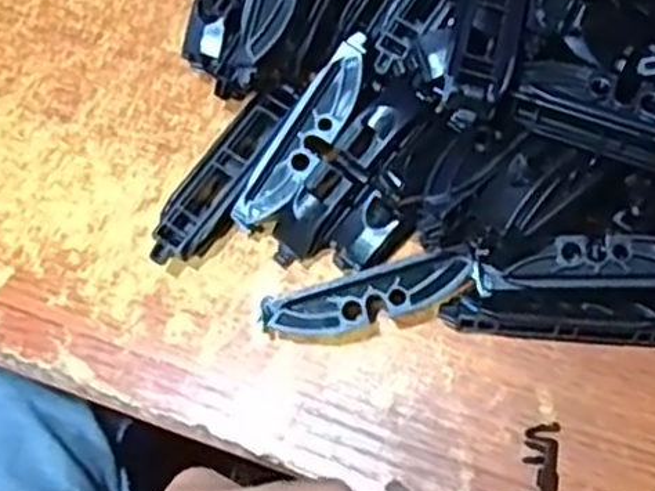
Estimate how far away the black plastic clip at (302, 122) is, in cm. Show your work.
Edges: (366, 38), (238, 226)
Actual size ≈ 8.3 cm
Apparent size = √((366 - 238)² + (226 - 38)²) = 227 px
Focal length ≈ 880 px
Distance = focal length · actual size / apparent size = 880 · 8.3 / 227 = 32.2 cm
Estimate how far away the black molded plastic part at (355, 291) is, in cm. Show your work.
Edges: (262, 327), (477, 265)
Actual size ≈ 7.9 cm
Apparent size = √((477 - 262)² + (327 - 265)²) = 224 px
Distance = focal length · actual size / apparent size = 880 · 7.9 / 224 = 31.0 cm
